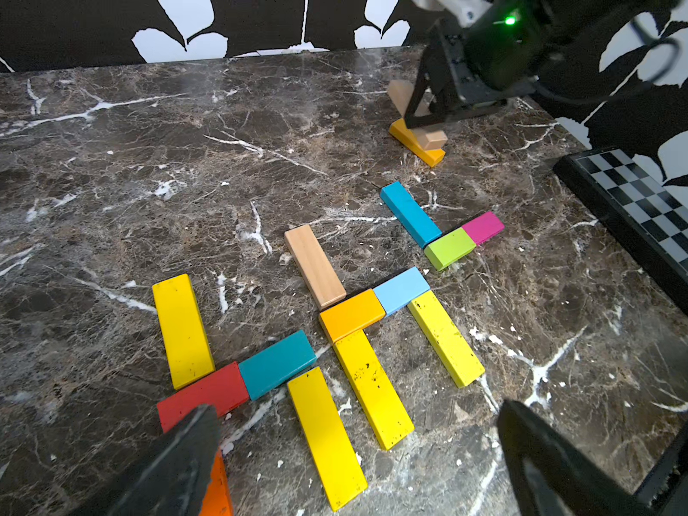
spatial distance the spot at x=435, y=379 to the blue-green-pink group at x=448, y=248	14.0 centimetres
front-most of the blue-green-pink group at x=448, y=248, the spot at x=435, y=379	The spot at x=435, y=379
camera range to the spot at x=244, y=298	28.8 centimetres
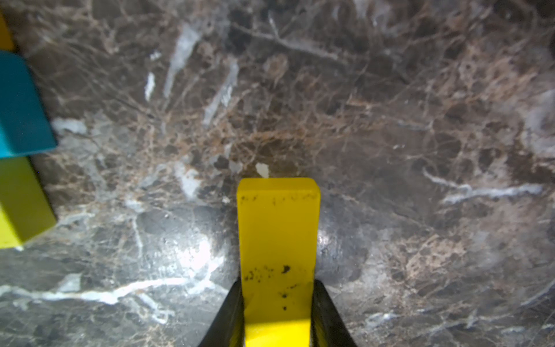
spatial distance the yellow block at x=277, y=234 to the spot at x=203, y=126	4.7 centimetres
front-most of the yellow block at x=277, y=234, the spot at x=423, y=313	The yellow block at x=277, y=234
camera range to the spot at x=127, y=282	9.2 centimetres
